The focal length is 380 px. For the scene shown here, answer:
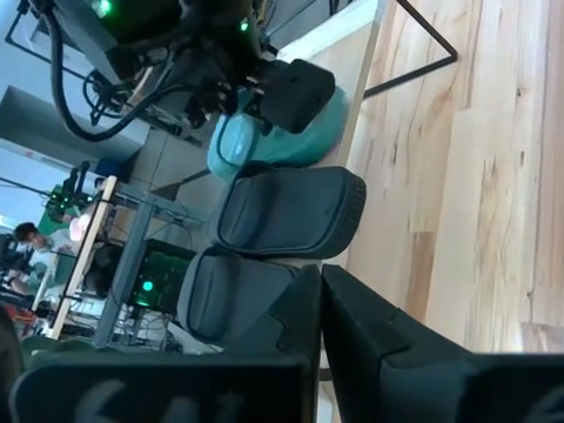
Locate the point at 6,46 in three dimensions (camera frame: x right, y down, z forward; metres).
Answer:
(-2.422, -1.452, 3.352)

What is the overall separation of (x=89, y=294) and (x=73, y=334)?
1.191 ft

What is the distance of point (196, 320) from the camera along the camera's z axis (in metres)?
0.39

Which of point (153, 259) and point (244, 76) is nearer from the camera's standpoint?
point (244, 76)

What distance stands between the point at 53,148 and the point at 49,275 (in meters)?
1.47

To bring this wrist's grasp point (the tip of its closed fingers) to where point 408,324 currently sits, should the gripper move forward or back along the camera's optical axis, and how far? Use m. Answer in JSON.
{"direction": "back", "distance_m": 0.043}

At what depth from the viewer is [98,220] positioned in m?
2.84

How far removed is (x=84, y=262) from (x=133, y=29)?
290.5 centimetres

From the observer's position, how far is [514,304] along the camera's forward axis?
324 millimetres

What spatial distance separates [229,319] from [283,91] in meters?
0.21

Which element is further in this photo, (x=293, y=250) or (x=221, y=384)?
(x=293, y=250)

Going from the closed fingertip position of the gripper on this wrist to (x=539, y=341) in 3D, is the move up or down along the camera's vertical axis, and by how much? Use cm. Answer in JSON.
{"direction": "down", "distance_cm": 8.4}

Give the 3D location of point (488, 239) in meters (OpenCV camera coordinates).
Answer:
(0.199, 0.027, 0.363)

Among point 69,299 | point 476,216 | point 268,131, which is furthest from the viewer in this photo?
point 69,299

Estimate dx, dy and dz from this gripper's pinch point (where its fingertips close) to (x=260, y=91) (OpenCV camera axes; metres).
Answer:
(-0.030, -0.122, 0.213)

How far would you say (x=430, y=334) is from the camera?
0.208 ft

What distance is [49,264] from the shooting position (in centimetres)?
297.0

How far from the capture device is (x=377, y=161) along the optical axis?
53.1 centimetres

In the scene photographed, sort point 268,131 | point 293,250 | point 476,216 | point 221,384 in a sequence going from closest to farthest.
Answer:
point 221,384 → point 293,250 → point 476,216 → point 268,131

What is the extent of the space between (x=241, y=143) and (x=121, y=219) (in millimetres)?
3086

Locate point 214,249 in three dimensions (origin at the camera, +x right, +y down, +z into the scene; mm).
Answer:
(-71, 40, 403)

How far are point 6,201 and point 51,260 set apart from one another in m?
0.77

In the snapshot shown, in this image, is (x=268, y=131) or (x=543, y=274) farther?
(x=268, y=131)

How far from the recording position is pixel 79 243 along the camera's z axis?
111.03 inches

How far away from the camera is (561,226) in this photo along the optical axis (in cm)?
31.6

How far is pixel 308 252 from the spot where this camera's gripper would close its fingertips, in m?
0.19

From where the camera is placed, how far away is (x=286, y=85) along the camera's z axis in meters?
0.31
